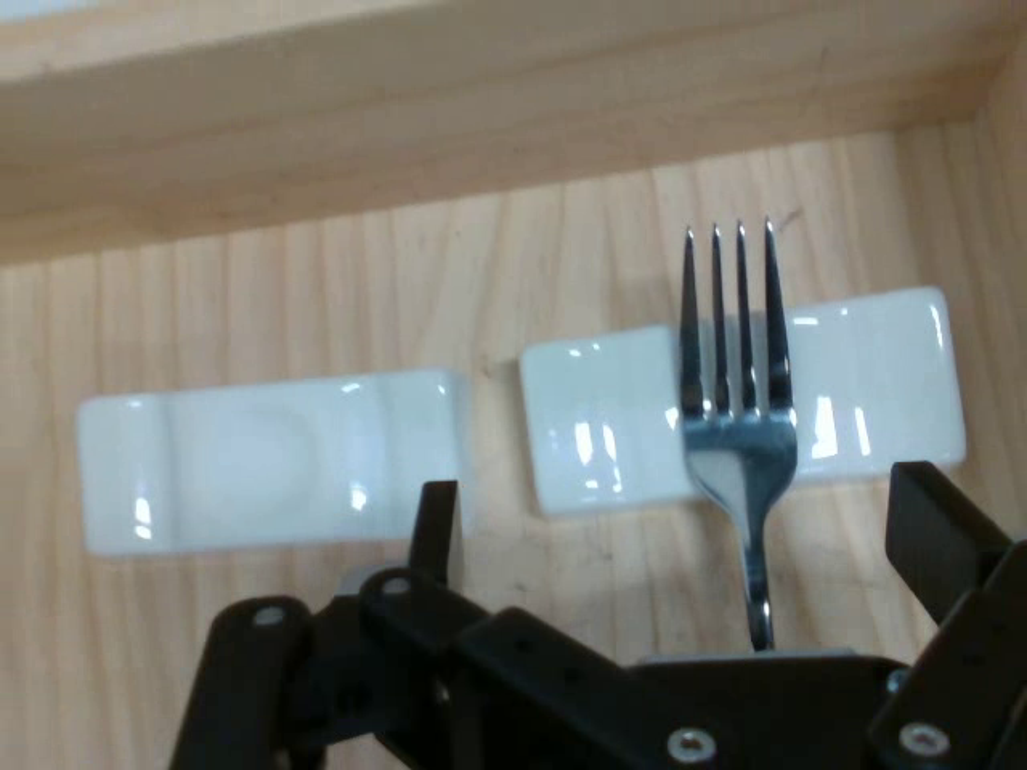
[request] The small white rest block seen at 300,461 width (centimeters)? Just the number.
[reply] 4.1
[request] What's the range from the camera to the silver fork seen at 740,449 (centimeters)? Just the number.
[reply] 22.8
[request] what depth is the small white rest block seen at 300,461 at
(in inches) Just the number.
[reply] 9.8
